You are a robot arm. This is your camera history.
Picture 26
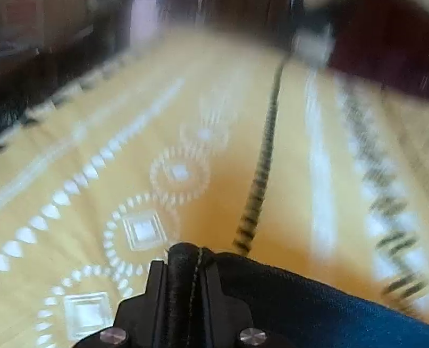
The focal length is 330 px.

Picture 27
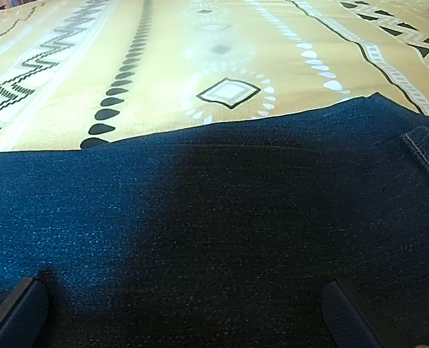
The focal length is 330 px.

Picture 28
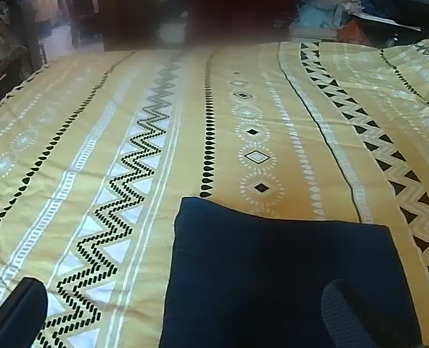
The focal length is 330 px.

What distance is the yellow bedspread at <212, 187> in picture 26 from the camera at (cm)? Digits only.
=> 39.1
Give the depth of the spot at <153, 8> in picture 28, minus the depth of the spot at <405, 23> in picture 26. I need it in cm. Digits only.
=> 65.7
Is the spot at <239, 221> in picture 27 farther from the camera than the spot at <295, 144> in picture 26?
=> no
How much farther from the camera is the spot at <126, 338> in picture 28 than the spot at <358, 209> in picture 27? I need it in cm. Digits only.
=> 17.7
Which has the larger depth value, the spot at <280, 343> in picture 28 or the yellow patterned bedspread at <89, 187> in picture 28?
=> yellow patterned bedspread at <89, 187> in picture 28
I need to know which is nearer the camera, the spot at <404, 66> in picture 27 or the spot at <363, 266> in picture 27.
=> spot at <363, 266> in picture 27
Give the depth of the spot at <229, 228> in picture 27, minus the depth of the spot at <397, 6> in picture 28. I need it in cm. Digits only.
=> -126.0
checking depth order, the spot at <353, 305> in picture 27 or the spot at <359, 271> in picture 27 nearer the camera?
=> spot at <353, 305> in picture 27
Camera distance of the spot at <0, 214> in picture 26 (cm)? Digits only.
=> 27.3
